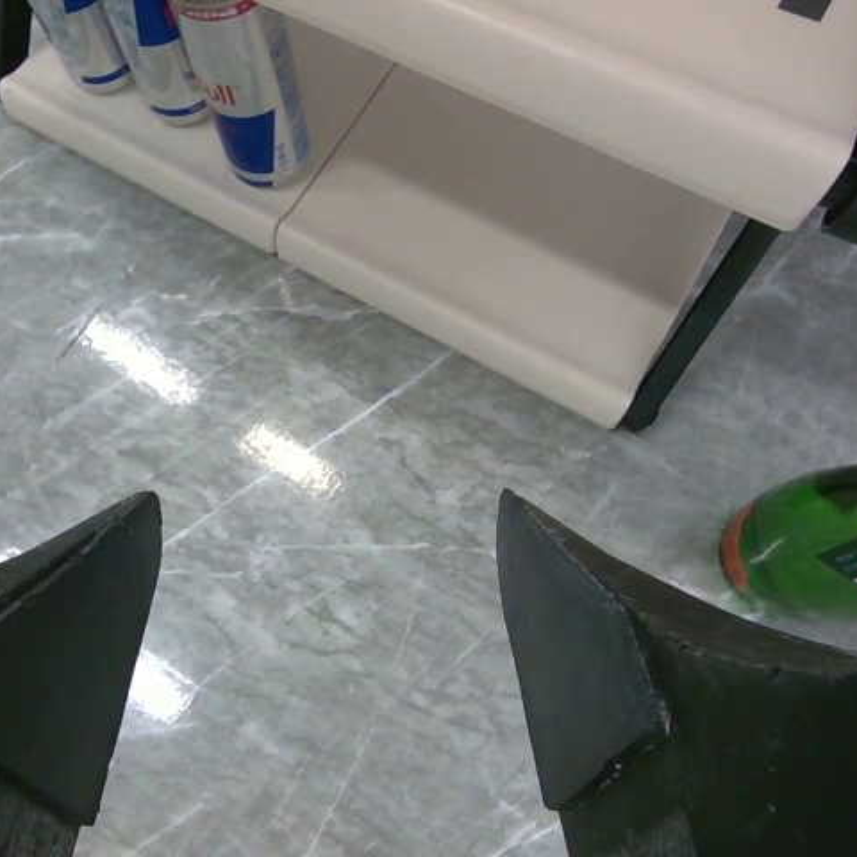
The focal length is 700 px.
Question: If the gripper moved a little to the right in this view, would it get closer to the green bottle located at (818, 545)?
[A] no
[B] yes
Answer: B

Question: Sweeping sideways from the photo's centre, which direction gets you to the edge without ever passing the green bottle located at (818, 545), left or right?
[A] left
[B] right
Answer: A

